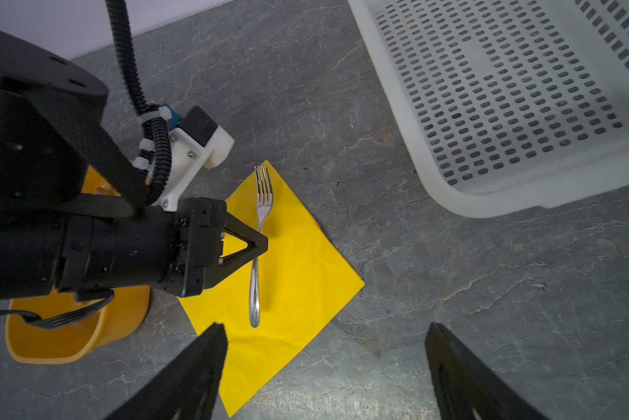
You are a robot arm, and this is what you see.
Q: Would you say the yellow paper napkin near <309, 280> or the white perforated basket near <521, 86> is closer to the gripper's fingertips?
A: The yellow paper napkin
Q: To get to the silver fork near <264, 187> in this view, which way must the white perforated basket near <521, 86> slide, left or right?
A: Left
Q: Suppose the gripper extends 4 inches forward. Do the fingertips end up short of the point level with the silver fork near <264, 187>? Return a boolean.
A: True
Q: In the wrist camera image, which vertical direction is the white perforated basket near <521, 86> from the silver fork near <264, 187>? Reply with down or up.
A: Up
